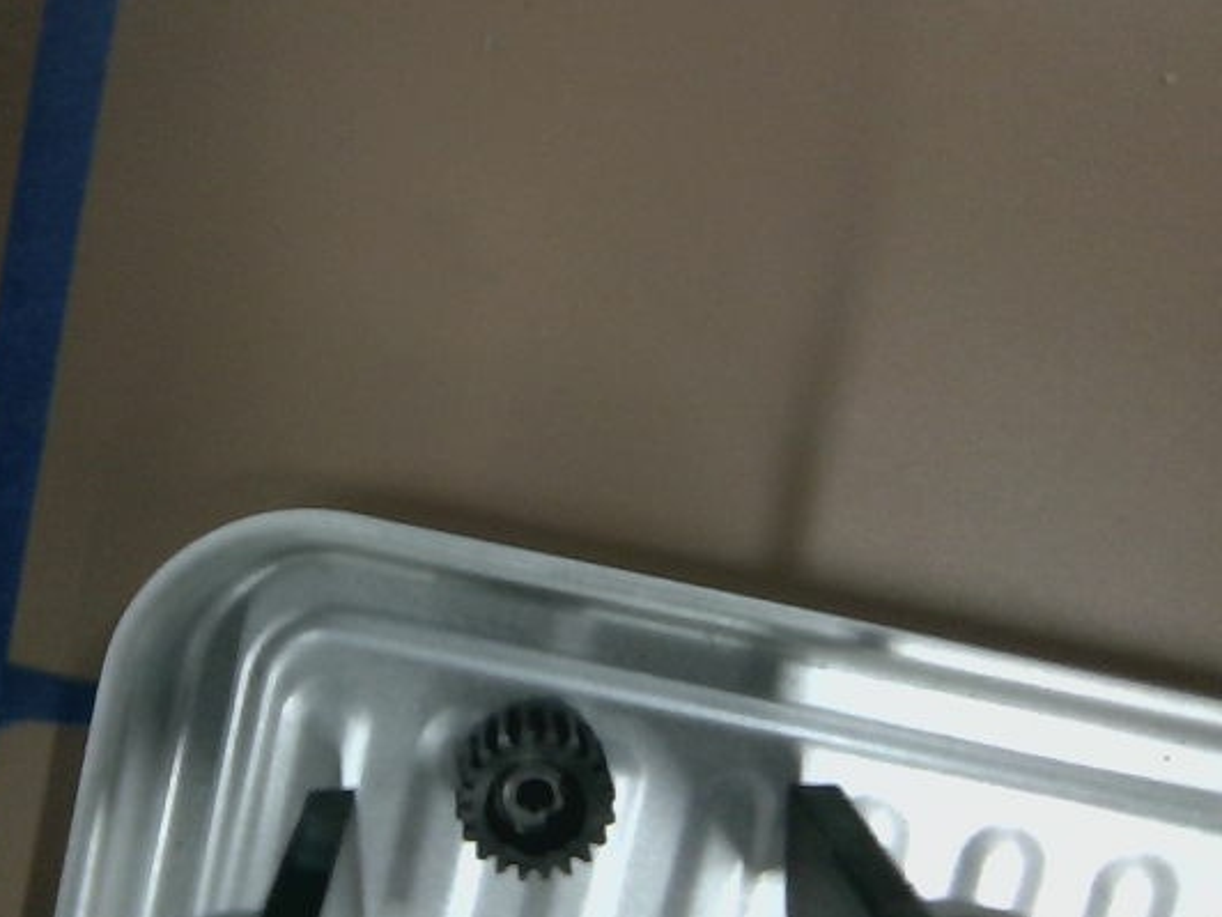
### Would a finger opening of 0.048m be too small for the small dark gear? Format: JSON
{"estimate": false}

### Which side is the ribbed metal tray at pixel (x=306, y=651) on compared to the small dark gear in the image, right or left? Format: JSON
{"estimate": "left"}

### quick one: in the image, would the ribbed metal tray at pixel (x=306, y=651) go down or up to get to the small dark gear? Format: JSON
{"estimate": "down"}

